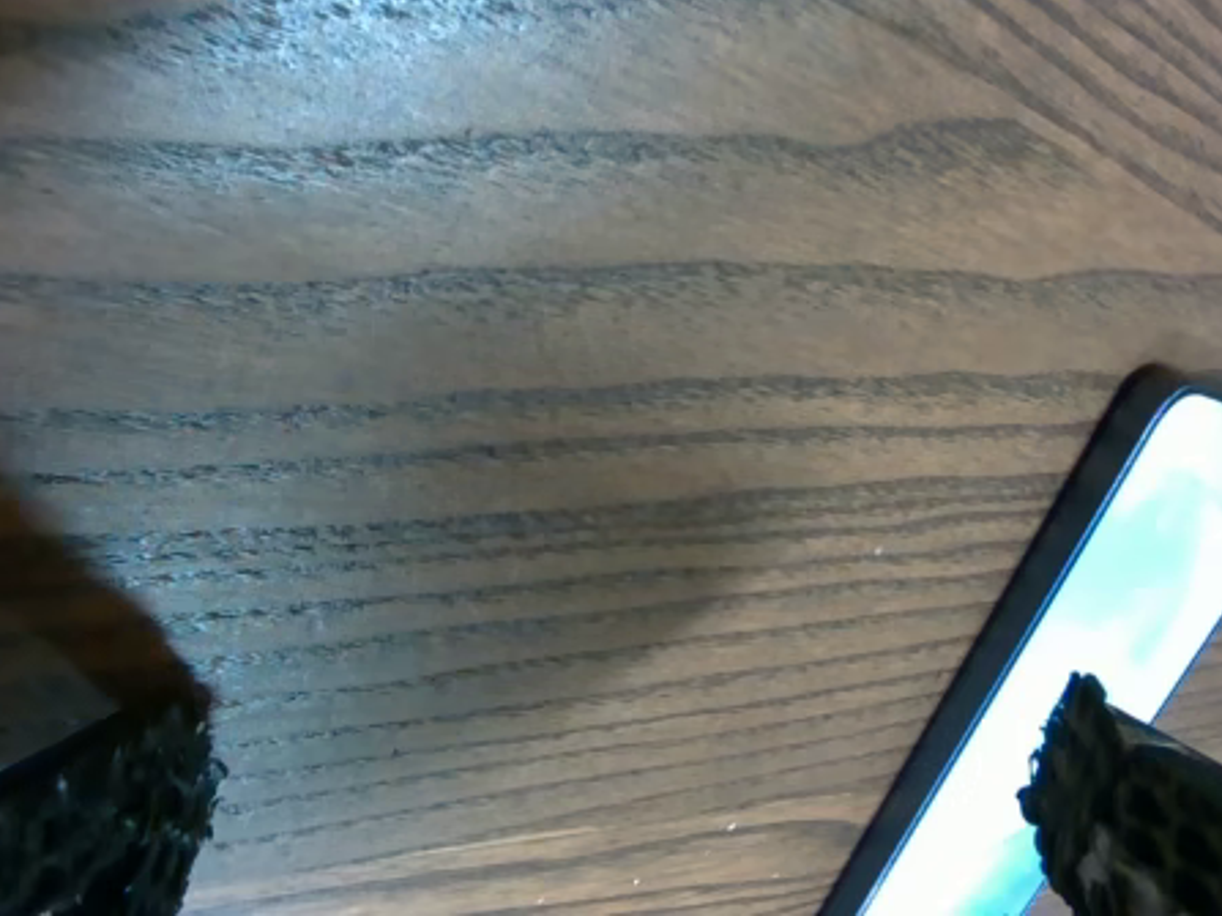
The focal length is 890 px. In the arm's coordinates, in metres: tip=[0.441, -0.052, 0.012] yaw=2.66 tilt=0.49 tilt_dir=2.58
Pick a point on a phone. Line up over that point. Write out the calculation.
Phone: at (1198, 466)
Spot straight below the gripper: (540, 612)
Gap right in the image ~ 0.127 m
Gap up in the image ~ -0.008 m, ignoring height (the point only appears above the landing spot because of the viewpoint)
Image right, in the arm's axes = (cos(yaw), sin(yaw)) = (cos(2.66), sin(2.66)) = (-0.886, 0.463)
Image up, in the arm's axes = (-sin(yaw), cos(yaw)) = (-0.463, -0.886)
Move = gap right * image right + gap up * image up = 0.127 * (-0.886, 0.463) + (-0.008) * (-0.463, -0.886) = (-0.109, 0.066) m
Goal = tip + move = (0.441, -0.052) + (-0.109, 0.066) = (0.332, 0.014) m
Length of the move = sqrt((-0.109)**2 + 0.066**2) = 0.127 m
Lined up already (within 0.02 m)? 0.127 >= 0.02, so no
